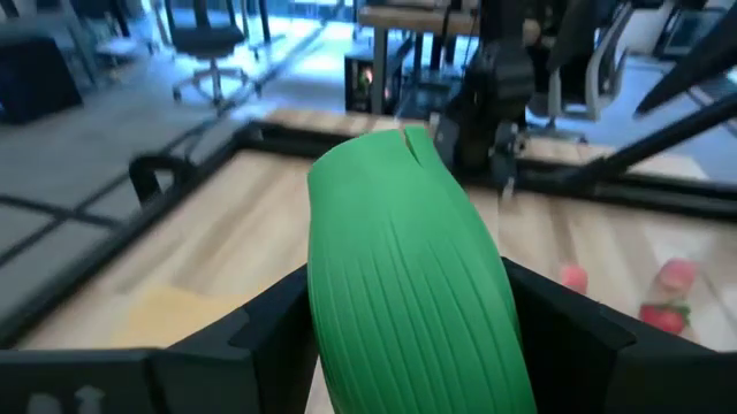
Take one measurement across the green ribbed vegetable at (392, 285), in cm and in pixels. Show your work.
True span ≈ 4.0 cm
Edge pixels: (311, 302), (500, 263)
Span in the image = √((500 - 311)² + (302 - 263)²) = 193 px
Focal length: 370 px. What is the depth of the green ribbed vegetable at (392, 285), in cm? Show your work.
Distance = focal length · true span / span in the image = 370 · 4.0 / 193 = 7.7 cm
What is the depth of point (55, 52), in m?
2.746
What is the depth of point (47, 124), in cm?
268.0
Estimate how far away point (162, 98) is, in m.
3.174
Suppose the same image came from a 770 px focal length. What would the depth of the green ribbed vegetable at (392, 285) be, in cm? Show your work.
Distance = focal length · true span / span in the image = 770 · 4.0 / 193 = 16.0 cm
